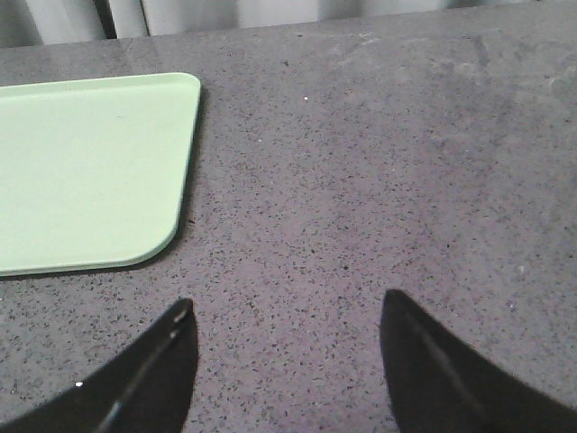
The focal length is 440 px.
<question>Of the spot at (178,76) and the spot at (36,350), which is a longer way from the camera?</question>
<answer>Of the spot at (178,76) and the spot at (36,350), the camera is farther from the spot at (178,76).</answer>
<question>Depth reading at the spot at (33,200), in centimetres?</question>
<answer>Relative to the camera, the spot at (33,200) sits at a depth of 36.9 cm.</answer>
<question>How far would I have to move to get from the spot at (489,135) to the spot at (36,350) in a straight line, in centimetres?</question>
<answer>The straight-line distance between the spot at (489,135) and the spot at (36,350) is 38.2 cm.</answer>
<question>Straight-line distance, the spot at (495,351) to the spot at (178,76), in centimetres?</question>
<answer>A straight line from the spot at (495,351) to the spot at (178,76) would be 40.2 cm long.</answer>
<question>What is the distance between the spot at (469,234) and the spot at (33,200), measured point to point, in centimetres?</question>
<answer>The spot at (33,200) lies at a distance from the spot at (469,234) of about 34.2 cm.</answer>
